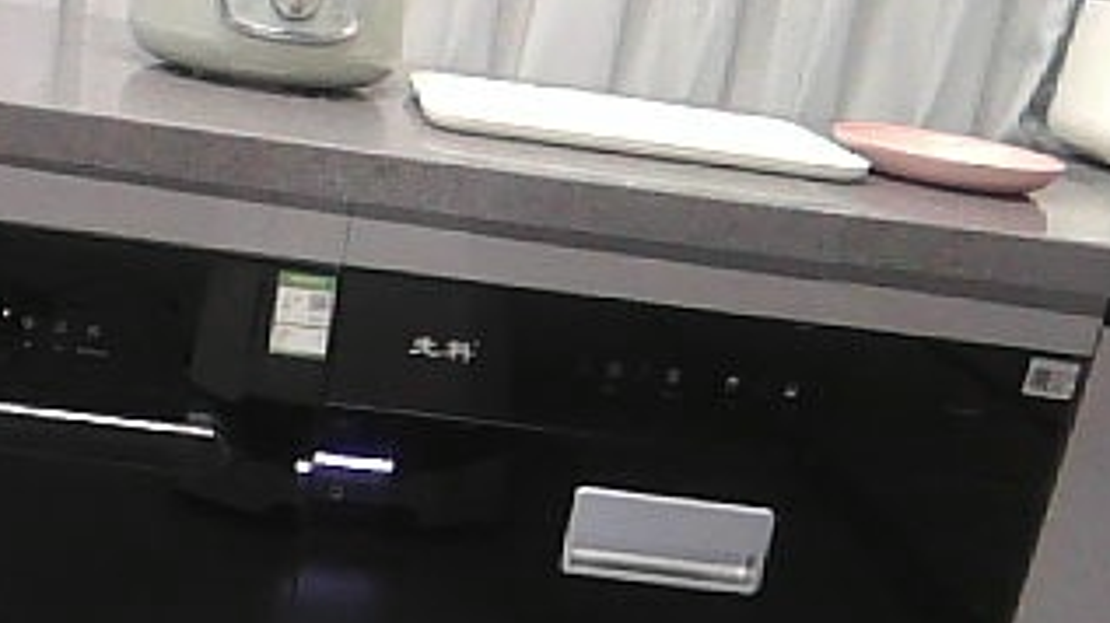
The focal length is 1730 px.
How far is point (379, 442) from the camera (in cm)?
135.9
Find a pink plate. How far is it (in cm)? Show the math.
Position in the image: (926, 155)
Opposite edges: (839, 141), (1056, 177)
Span in pixels = sqrt((1056 - 839)^2 + (177 - 141)^2) = 220 px
Physical span ≈ 18.0 cm
Distance from the camera = focal length * physical span / span in pixels = 1730 * 18.0 / 220 = 141.5 cm
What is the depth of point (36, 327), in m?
1.31
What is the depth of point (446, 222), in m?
1.29
